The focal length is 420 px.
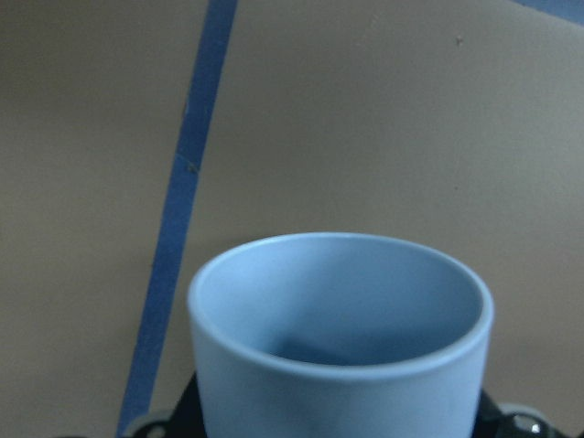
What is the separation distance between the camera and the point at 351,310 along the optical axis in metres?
0.191

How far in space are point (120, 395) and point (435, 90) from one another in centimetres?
16.4

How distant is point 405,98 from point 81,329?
0.480 feet

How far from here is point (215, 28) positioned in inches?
5.86

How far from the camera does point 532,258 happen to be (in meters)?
0.170

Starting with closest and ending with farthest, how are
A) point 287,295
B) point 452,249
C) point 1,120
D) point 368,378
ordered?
point 368,378, point 1,120, point 452,249, point 287,295

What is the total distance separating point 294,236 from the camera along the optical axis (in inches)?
6.24

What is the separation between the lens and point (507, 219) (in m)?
0.168

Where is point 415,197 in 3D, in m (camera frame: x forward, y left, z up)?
(0.163, -0.047, 0.008)

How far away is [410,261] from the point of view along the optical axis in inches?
7.03

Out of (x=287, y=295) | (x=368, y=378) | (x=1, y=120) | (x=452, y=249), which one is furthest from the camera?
(x=287, y=295)

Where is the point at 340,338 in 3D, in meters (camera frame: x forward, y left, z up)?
(0.187, -0.022, -0.053)

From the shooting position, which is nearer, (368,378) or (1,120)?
(368,378)

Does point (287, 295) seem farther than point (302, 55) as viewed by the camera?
Yes

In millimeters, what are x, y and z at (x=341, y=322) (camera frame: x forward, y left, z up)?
(191, -22, -47)

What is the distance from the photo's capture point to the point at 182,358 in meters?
0.159

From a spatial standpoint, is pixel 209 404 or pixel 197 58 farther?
pixel 197 58

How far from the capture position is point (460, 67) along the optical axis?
160 mm

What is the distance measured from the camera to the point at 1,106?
0.471 feet

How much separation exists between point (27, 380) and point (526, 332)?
194 millimetres

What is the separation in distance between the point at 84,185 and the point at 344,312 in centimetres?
11.9

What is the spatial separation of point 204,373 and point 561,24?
7.16 inches

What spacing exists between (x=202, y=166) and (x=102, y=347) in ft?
0.247
